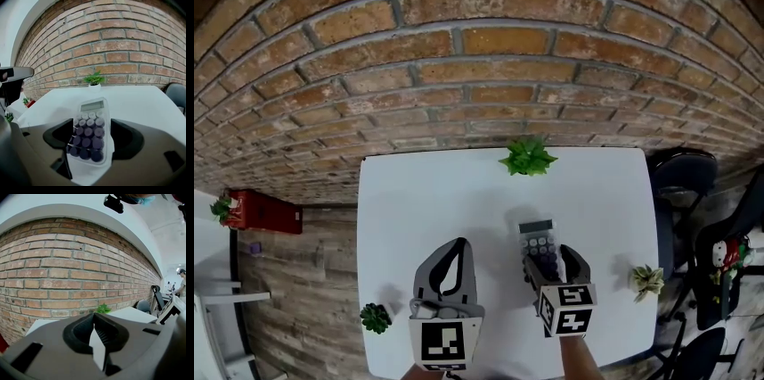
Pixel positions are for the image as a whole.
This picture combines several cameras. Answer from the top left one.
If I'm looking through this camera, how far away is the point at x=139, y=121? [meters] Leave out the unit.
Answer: 0.12
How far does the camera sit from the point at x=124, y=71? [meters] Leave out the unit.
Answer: 0.25
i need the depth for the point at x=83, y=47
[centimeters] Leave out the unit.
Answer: 23
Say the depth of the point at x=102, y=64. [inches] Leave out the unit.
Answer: 10
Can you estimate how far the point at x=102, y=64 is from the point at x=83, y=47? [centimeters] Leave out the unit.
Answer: 13
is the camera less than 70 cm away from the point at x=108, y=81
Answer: Yes
